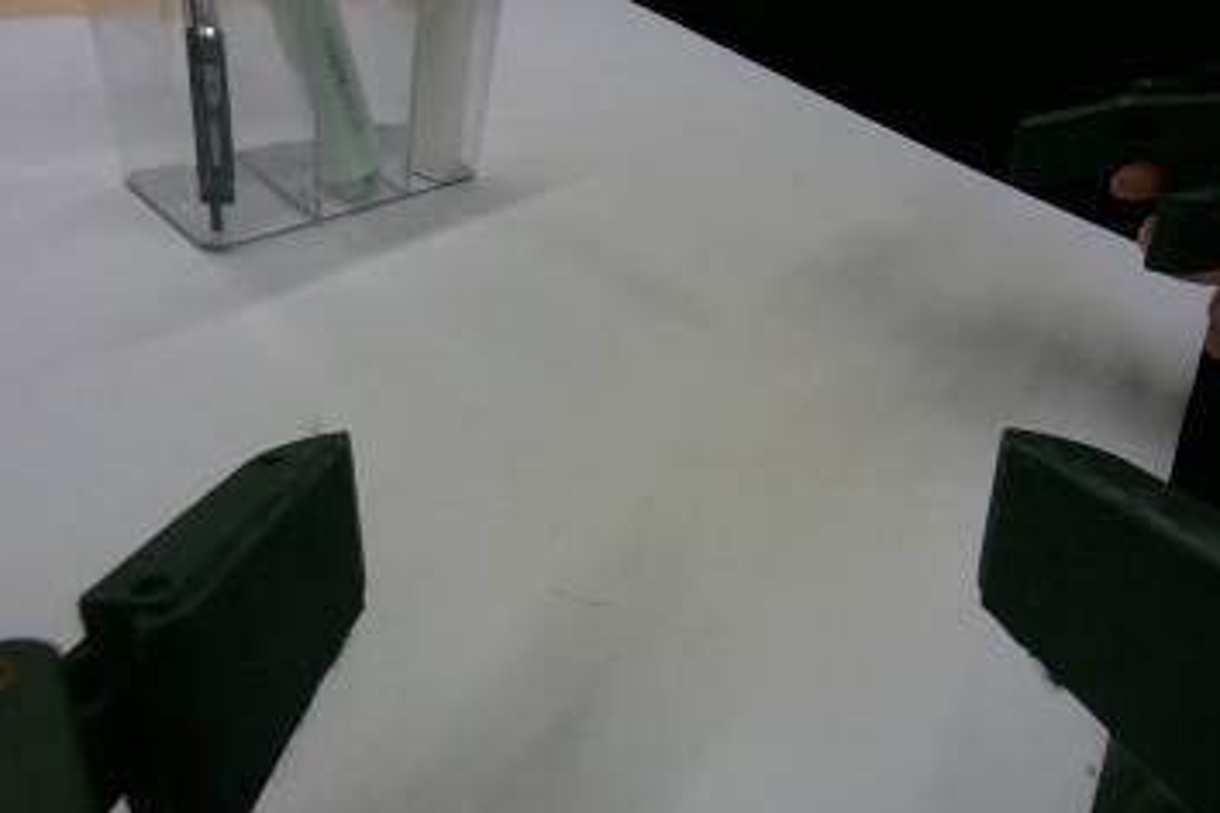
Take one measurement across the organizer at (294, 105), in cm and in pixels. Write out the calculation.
True size ≈ 13.2 cm
Edge pixels: (112, 124), (480, 124)
Apparent size = 480 - 112 = 368 px
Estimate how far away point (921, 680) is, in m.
0.198
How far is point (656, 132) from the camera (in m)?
0.427
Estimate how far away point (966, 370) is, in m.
0.319
